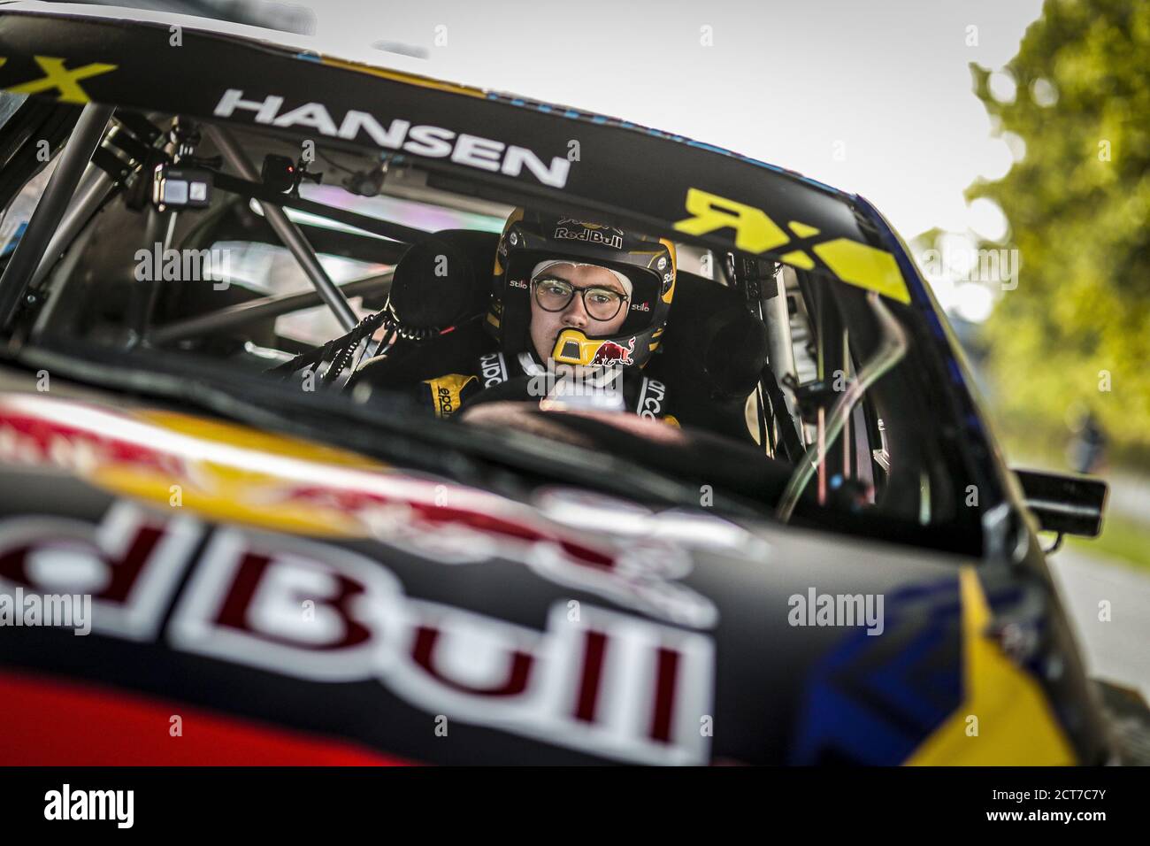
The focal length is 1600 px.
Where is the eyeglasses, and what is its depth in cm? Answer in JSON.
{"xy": [590, 296], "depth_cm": 241.8}
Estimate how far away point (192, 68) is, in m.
1.911
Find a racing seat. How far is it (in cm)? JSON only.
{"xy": [711, 356], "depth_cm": 234.5}
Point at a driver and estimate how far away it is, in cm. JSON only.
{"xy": [570, 320], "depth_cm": 241.1}
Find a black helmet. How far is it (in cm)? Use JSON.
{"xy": [586, 249], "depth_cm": 238.8}
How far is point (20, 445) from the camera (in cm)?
158.1
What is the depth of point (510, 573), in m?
1.553
